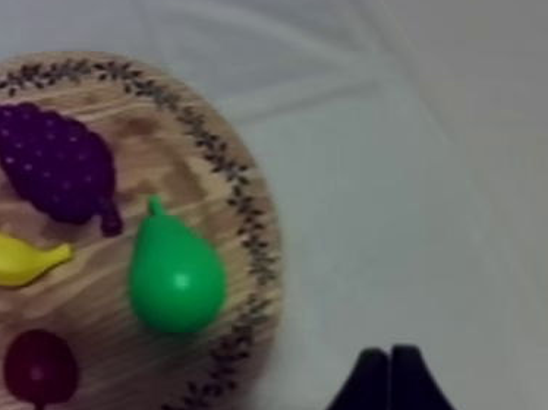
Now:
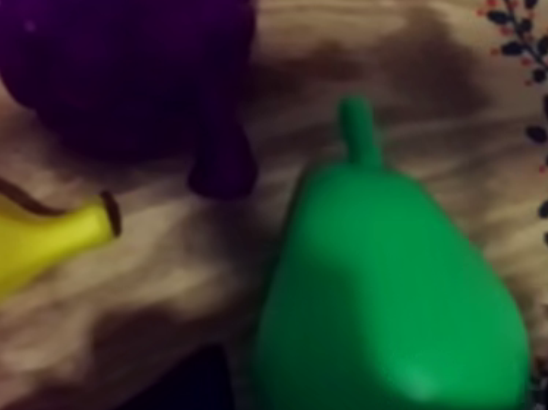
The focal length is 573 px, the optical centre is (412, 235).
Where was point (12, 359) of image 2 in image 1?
[29, 314]
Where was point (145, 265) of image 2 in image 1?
[83, 270]
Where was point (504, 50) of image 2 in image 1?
[213, 170]
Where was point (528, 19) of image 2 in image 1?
[222, 156]
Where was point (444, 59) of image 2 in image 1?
[189, 179]
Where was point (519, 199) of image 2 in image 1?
[228, 229]
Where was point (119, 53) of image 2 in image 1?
[76, 182]
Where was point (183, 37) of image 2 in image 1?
[95, 176]
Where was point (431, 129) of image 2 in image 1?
[187, 207]
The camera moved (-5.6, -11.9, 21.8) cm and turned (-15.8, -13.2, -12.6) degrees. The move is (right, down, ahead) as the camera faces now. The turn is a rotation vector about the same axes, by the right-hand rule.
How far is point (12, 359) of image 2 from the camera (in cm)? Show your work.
Same point in image 1: (29, 314)
Lens distortion: too large to triangulate
Estimated depth ≈ 12.4 cm
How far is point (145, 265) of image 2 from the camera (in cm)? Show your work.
Same point in image 1: (83, 270)
Lens distortion: too large to triangulate
Estimated depth ≈ 13.7 cm
